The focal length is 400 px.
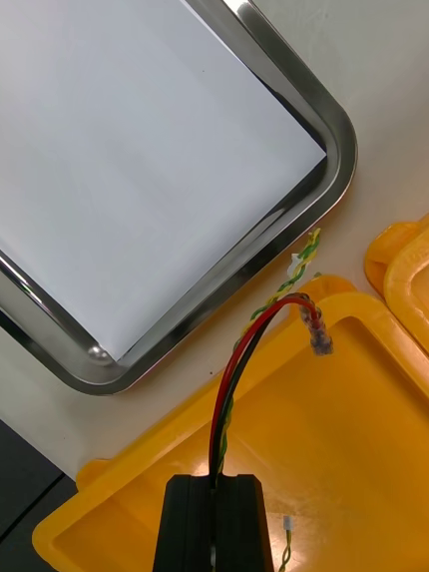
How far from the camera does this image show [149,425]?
32.6 centimetres

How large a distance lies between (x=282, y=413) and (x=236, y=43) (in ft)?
0.850

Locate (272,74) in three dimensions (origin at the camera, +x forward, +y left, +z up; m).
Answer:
(0.230, -0.034, 0.123)

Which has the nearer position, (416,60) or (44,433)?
(416,60)

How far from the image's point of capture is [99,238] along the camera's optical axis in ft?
0.922

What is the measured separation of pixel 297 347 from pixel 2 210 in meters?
0.226

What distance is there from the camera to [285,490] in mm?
330

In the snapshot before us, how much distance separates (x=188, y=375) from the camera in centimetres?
31.0

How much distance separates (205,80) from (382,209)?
14.2 centimetres

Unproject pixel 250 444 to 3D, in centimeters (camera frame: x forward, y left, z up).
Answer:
(32.0, -3.0, -13.0)

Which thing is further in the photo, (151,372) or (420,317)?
(151,372)

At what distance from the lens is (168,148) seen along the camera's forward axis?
0.854 feet

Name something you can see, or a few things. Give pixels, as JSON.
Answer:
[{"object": "cable", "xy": [227, 373]}]

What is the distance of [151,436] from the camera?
0.828 ft

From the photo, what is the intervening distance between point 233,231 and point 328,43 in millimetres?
127

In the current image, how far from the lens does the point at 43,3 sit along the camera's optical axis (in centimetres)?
24.4

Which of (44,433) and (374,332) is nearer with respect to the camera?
(374,332)

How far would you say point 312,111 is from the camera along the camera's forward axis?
0.738 feet
